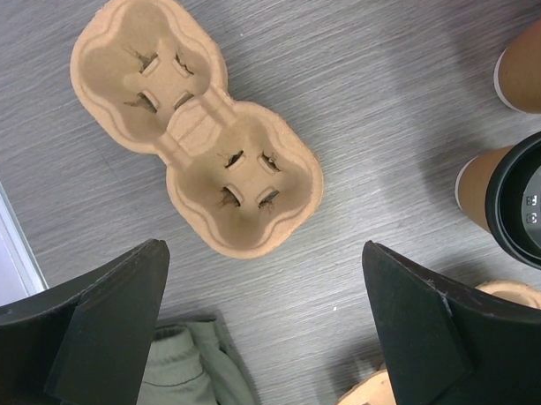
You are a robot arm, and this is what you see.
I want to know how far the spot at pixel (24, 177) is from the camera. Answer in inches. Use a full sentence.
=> The range from the camera to the spot at pixel (24, 177) is 13.4in.
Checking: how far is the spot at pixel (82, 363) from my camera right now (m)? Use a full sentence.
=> In camera coordinates, the spot at pixel (82, 363) has a depth of 0.081m.
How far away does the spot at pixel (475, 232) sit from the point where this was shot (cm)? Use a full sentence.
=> Measured from the camera, the spot at pixel (475, 232) is 29.8cm away.
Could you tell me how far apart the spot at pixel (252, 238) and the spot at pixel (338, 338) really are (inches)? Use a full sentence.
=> The distance of the spot at pixel (252, 238) from the spot at pixel (338, 338) is about 5.5in.
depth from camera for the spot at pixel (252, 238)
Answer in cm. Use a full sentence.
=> The depth of the spot at pixel (252, 238) is 27.0cm.
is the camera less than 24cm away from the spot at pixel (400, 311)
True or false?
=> True.
